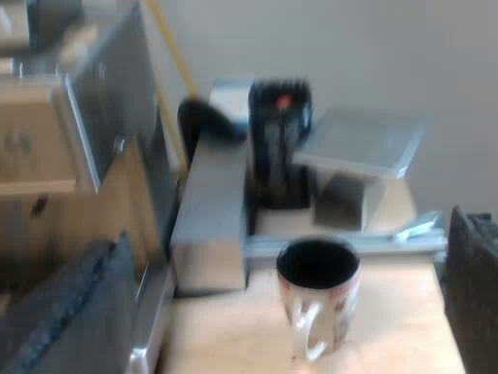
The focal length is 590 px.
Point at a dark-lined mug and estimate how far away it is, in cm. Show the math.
Location: (317, 291)
Edges: (281, 299), (356, 299)
Size in the image = 356 - 281 = 75 px
True size ≈ 7.1 cm
Depth = focal length · true size / size in the image = 590 · 7.1 / 75 = 55.9 cm
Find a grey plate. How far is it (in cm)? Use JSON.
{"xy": [363, 140], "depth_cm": 74.9}
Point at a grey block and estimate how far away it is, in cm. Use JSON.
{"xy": [214, 218], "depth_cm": 68.3}
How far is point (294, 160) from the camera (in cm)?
72.8
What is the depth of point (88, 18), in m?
0.578
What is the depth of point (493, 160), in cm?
128.1
